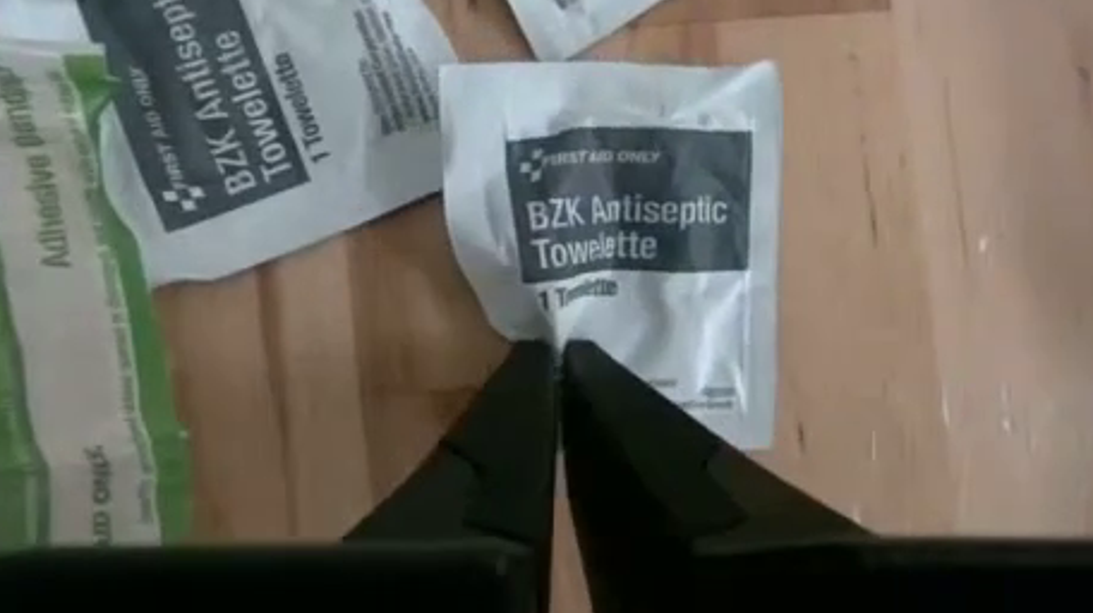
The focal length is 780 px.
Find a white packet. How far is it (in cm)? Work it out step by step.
Position in the image: (612, 159)
Endpoints: (456, 255), (775, 255)
Span in the image = 775 − 456 = 319 px
Real span ≈ 3.7 cm
Distance = focal length × real span ÷ span in the image = 780 × 3.7 ÷ 319 = 9.0 cm
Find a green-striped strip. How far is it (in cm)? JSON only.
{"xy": [22, 527], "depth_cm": 7.6}
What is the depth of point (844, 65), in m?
0.09
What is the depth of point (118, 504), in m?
0.08
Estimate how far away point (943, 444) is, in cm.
9.7
